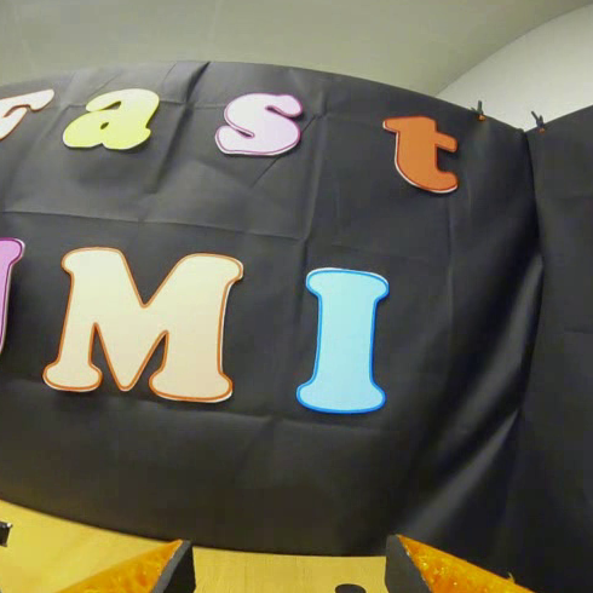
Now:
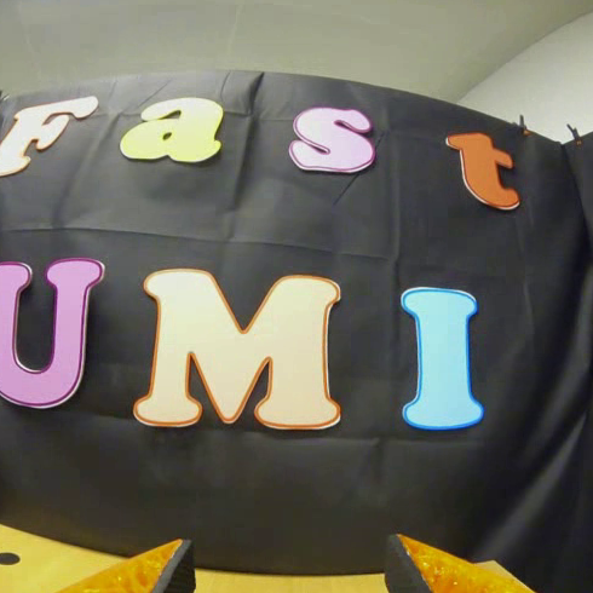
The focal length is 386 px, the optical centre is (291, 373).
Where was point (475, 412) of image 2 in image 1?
[375, 397]
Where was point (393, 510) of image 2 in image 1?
[285, 490]
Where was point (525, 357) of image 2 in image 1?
[442, 344]
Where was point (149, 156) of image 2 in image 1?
[86, 144]
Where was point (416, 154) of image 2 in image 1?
[347, 137]
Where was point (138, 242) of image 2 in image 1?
[65, 223]
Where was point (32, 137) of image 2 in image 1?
out of view
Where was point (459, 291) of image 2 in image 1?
[371, 273]
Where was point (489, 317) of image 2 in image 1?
[401, 302]
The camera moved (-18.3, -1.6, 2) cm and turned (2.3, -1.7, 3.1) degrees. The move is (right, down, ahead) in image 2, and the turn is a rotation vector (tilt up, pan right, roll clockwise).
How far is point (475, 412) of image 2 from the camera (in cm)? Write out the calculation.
In image 1: (375, 397)
Lens distortion: too large to triangulate
Estimated depth ≈ 74.4 cm
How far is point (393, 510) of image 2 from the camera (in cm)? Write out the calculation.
In image 1: (285, 490)
Lens distortion: too large to triangulate
Estimated depth ≈ 72.2 cm
